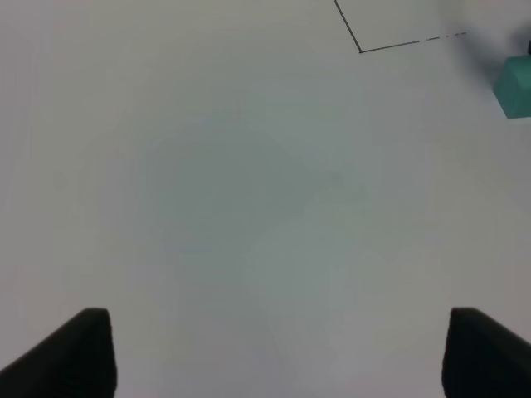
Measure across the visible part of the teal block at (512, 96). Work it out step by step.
Real size ≈ 5.7 cm
Edges: (512, 57), (512, 118)
Size in pixels = 118 - 57 = 61 px
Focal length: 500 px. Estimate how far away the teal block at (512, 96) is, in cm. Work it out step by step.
Depth = focal length · real size / size in pixels = 500 · 5.7 / 61 = 46.7 cm
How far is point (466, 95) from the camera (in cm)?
49.6
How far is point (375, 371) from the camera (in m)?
0.34
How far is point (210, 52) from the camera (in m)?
0.53
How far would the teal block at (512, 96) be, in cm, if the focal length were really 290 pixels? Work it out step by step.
Depth = focal length · real size / size in pixels = 290 · 5.7 / 61 = 27.1 cm
